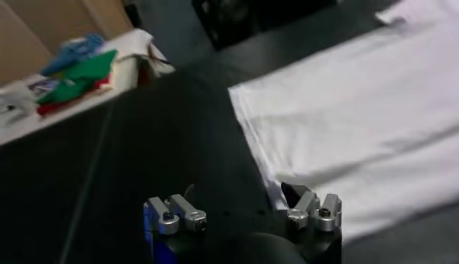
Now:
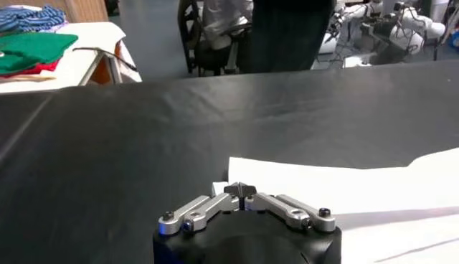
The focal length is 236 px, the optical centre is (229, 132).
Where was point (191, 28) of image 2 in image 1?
[207, 9]
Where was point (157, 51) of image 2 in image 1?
[184, 42]
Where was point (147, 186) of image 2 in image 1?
[203, 146]
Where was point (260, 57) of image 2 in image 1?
[280, 12]
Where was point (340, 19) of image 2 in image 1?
out of view
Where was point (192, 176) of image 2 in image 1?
[236, 130]
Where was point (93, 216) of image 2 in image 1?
[170, 175]
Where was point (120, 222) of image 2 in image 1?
[191, 175]
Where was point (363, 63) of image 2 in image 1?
out of view
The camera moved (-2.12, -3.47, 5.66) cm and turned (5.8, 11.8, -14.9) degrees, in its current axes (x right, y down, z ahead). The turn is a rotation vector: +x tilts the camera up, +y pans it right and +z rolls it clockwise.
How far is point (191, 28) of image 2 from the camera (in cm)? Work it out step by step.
Same point in image 1: (207, 9)
Lens distortion: small
With the camera's turn undone = (207, 9) rotated by (-5.8, -11.8, 14.9) degrees = (188, 27)
Shift in x = 188 - 191 = -3 px, too small to triangulate
Depth by eye ~ 160.0 cm
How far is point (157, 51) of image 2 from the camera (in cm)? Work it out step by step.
Same point in image 1: (184, 42)
Lens distortion: small
With the camera's turn undone = (184, 42) rotated by (-5.8, -11.8, 14.9) degrees = (157, 50)
Shift in y = 50 - 51 = -1 px, too small to triangulate
Depth by eye ~ 288.0 cm
